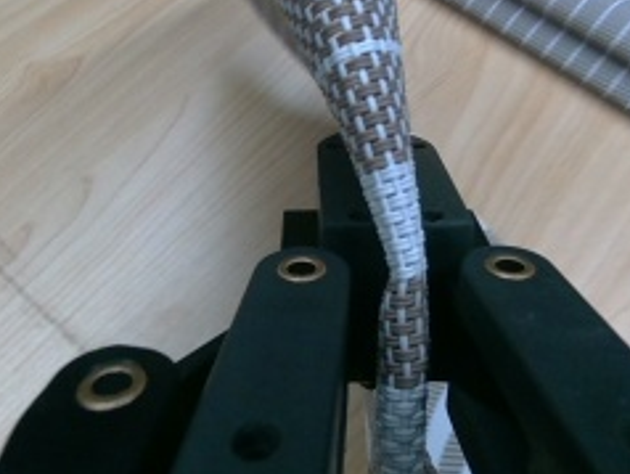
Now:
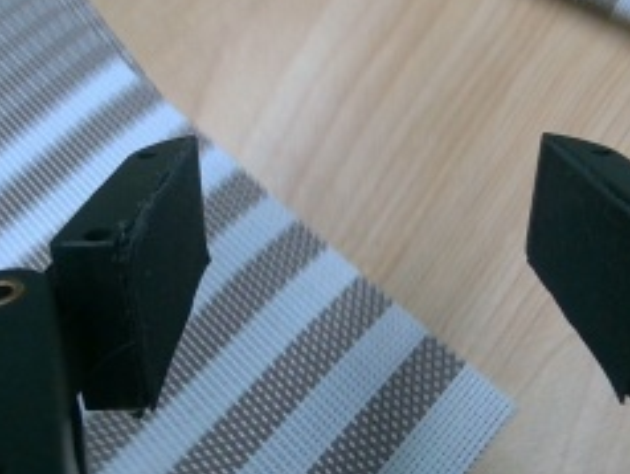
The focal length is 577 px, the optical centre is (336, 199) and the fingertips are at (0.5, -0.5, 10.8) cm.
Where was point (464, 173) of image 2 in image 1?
[561, 212]
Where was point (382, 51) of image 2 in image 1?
[506, 132]
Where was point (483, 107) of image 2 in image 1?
[569, 173]
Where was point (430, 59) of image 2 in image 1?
[536, 140]
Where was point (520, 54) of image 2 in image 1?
[591, 142]
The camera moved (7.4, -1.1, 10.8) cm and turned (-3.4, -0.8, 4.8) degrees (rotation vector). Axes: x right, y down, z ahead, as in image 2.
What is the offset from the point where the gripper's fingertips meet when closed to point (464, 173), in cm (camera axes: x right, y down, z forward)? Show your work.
Same point in image 1: (561, 212)
Lens distortion: small
With the camera's turn undone = (561, 212) rotated by (3.4, 0.8, -4.8) degrees = (570, 158)
Parallax in x = 570 − 464 = 106 px
Pixels from centre = 570 − 336 = 234 px
Depth = (focal length × move right − pixels from centre × move ahead) ÷ parallax = (577 × 7.4 − 234 × 10.8) ÷ 106 = (4269.8 − 2527.2) ÷ 106 = 1742.6 ÷ 106 = 16.4 cm
Right of the camera = (x − centre x) × depth ÷ focal length = (464 − 336) × 16.4 ÷ 577 = 3.6 cm
Down from the camera = (y − centre y) × depth ÷ focal length = (173 − 199) × 16.4 ÷ 577 = -0.7 cm
From the fingertips = (right, down, depth) − fingertips = (3.6, -0.7, 16.4) − (0.5, -0.5, 10.8) = (3.1, -0.2, 5.6) cm
If I closed now, would that point be between the fingertips? no
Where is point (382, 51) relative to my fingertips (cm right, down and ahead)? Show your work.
Same point in image 1: (506, 132)
Lens distortion: small
With the camera's turn undone = (506, 132) rotated by (3.4, 0.8, -4.8) degrees = (509, 82)
Parallax in x = 509 − 382 = 127 px
Pixels from centre = 509 − 336 = 173 px
Depth = (focal length × move right − pixels from centre × move ahead) ÷ parallax = (577 × 7.4 − 173 × 10.8) ÷ 127 = (4269.8 − 1868.4) ÷ 127 = 2401.4 ÷ 127 = 18.9 cm
Right of the camera = (x − centre x) × depth ÷ focal length = (382 − 336) × 18.9 ÷ 577 = 1.5 cm
Down from the camera = (y − centre y) × depth ÷ focal length = (51 − 199) × 18.9 ÷ 577 = -4.8 cm
From the fingertips = (right, down, depth) − fingertips = (1.5, -4.8, 18.9) − (0.5, -0.5, 10.8) = (1.0, -4.3, 8.1) cm
If I closed now, would that point be between the fingertips? no
